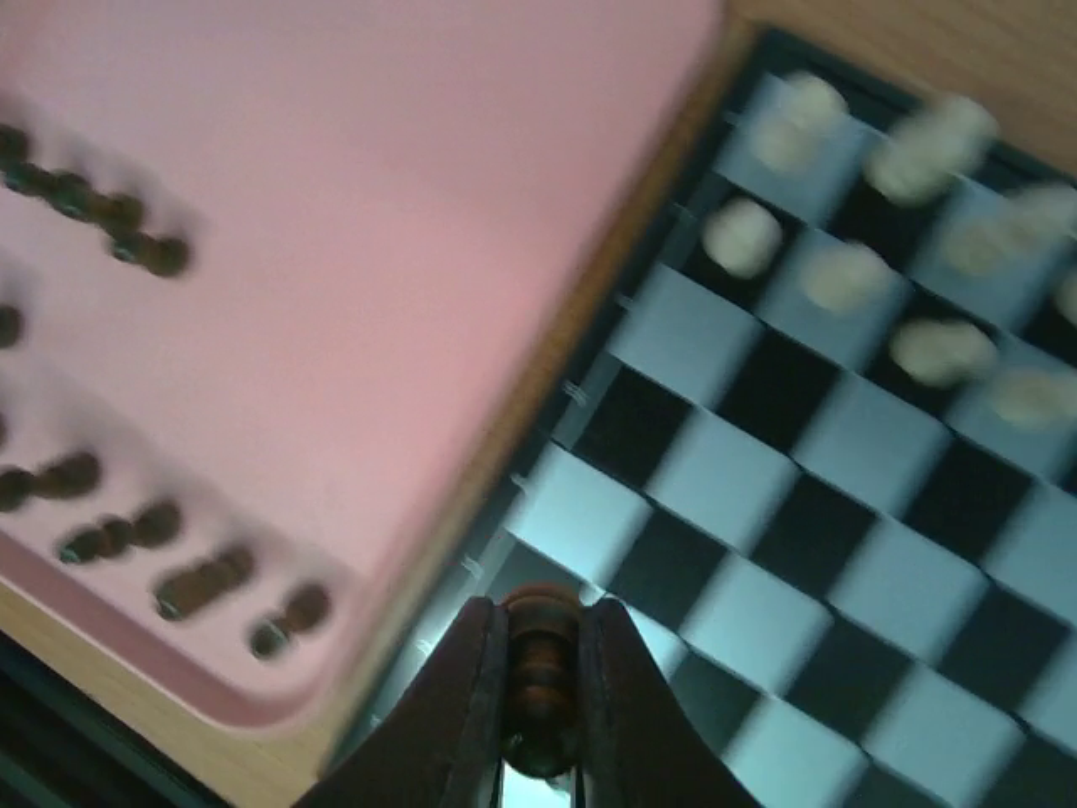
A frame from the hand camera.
I need the width of the dark pawn near x=189, y=590. A rough figure will do.
13 millimetres
Could you tell me how far apart the small black-and-pale-grey chessboard near x=835, y=547 and the dark pawn near x=189, y=590 really are? A rough figure will do.
200 millimetres
Tell me how far into the scene the small black-and-pale-grey chessboard near x=835, y=547 sits, measured from the camera. A rough figure will do.
198 millimetres
